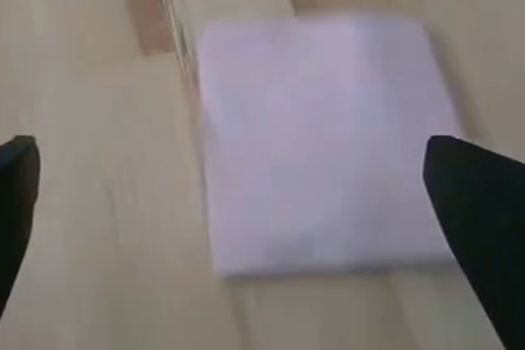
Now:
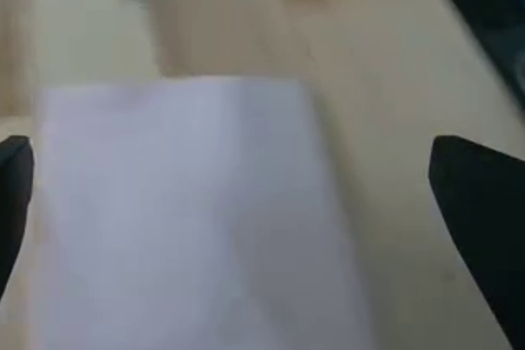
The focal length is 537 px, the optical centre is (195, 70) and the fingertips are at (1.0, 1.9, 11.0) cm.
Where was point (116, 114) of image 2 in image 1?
[262, 52]
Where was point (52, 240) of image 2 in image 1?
[218, 152]
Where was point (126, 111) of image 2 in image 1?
[270, 49]
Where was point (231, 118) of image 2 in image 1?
[364, 55]
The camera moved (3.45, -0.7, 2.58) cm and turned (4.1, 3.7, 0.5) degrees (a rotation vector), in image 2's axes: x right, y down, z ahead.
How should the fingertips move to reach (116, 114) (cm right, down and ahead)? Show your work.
Same point in image 1: (262, 52)
Lens distortion: small
With the camera's turn undone = (262, 52) rotated by (-4.1, -3.7, -0.5) degrees = (227, 90)
Shift in x = 227 − 116 = 111 px
Pixels from centre = 227 − 195 = 32 px
Depth = (focal length × move right − pixels from centre × move ahead) ÷ shift = (537 × 3.45 − 32 × 2.58) ÷ 111 = (1852.65 − 82.56) ÷ 111 = 1770.09 ÷ 111 = 15.9 cm
Right of the camera = (x − centre x) × depth ÷ focal length = (116 − 195) × 15.9 ÷ 537 = -2.3 cm
Down from the camera = (y − centre y) × depth ÷ focal length = (114 − 70) × 15.9 ÷ 537 = 1.3 cm
From the fingertips = (right, down, depth) − fingertips = (-2.3, 1.3, 15.9) − (1.0, 1.9, 11.0) = (-3.3, -0.6, 4.9) cm
Would closing now pinch that exact spot? no
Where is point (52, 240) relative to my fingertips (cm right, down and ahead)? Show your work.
Same point in image 1: (218, 152)
Lens distortion: small
With the camera's turn undone = (218, 152) rotated by (-4.1, -3.7, -0.5) degrees = (184, 192)
Shift in x = 184 − 52 = 132 px
Pixels from centre = 184 − 195 = -11 px
Depth = (focal length × move right − pixels from centre × move ahead) ÷ shift = (537 × 3.45 − (-11) × 2.58) ÷ 132 = (1852.65 − (-28.38)) ÷ 132 = 1881.03 ÷ 132 = 14.3 cm
Right of the camera = (x − centre x) × depth ÷ focal length = (52 − 195) × 14.3 ÷ 537 = -3.8 cm
Down from the camera = (y − centre y) × depth ÷ focal length = (240 − 70) × 14.3 ÷ 537 = 4.5 cm
From the fingertips = (right, down, depth) − fingertips = (-3.8, 4.5, 14.3) − (1.0, 1.9, 11.0) = (-4.8, 2.6, 3.3) cm
Would closing now pinch that exact spot? no
